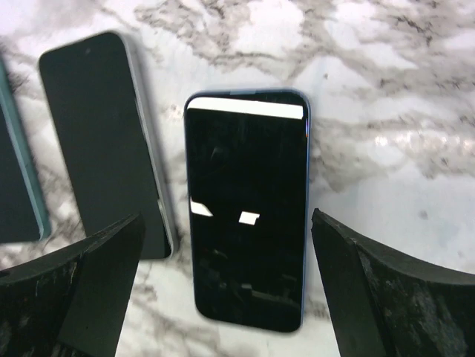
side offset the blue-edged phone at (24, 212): Left by 15.6 cm.
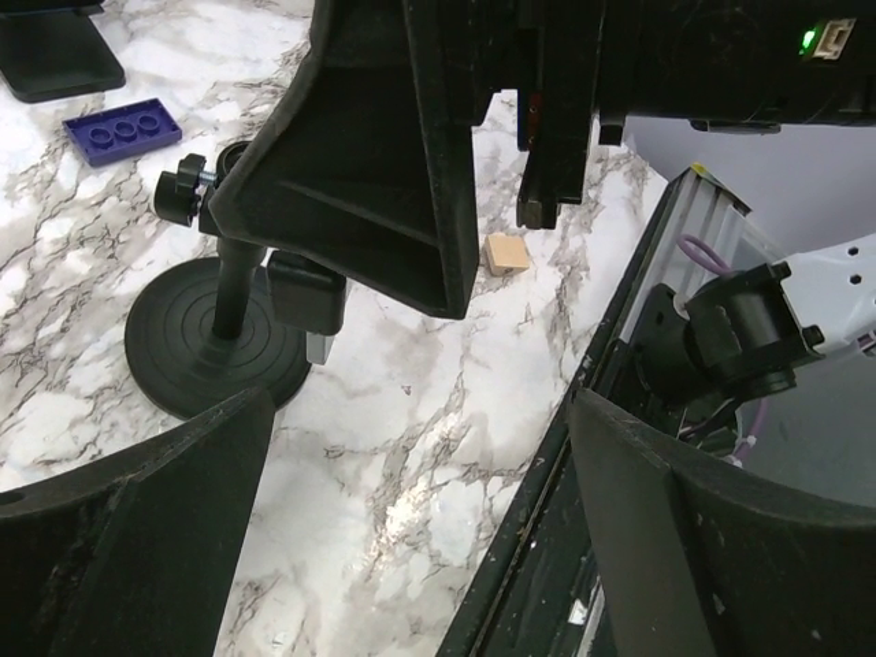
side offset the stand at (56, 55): Left by 25.7 cm.
